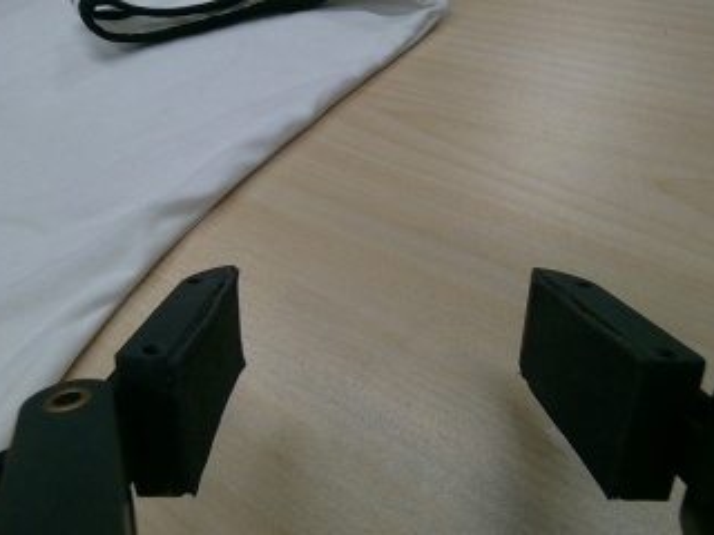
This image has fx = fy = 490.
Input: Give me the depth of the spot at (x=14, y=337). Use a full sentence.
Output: The picture puts the spot at (x=14, y=337) at a depth of 13.5 centimeters.
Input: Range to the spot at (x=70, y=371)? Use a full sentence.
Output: The z-distance from the camera to the spot at (x=70, y=371) is 12.7 centimeters.
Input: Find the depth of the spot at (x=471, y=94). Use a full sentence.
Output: The distance from the camera to the spot at (x=471, y=94) comes out to 18.9 centimeters.
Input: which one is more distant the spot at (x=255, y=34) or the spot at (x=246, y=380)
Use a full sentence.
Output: Of the spot at (x=255, y=34) and the spot at (x=246, y=380), the more distant from the viewpoint is the spot at (x=255, y=34).
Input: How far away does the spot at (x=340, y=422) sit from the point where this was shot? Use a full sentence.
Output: In this image, the depth of the spot at (x=340, y=422) is roughly 11.4 centimeters.
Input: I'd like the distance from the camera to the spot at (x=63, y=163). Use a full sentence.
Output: From the viewpoint of this photo, the spot at (x=63, y=163) is 18.4 centimeters away.
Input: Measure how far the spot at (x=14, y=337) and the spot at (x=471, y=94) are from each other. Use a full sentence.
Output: The vector from the spot at (x=14, y=337) to the spot at (x=471, y=94) has a length of 17.6 centimeters.
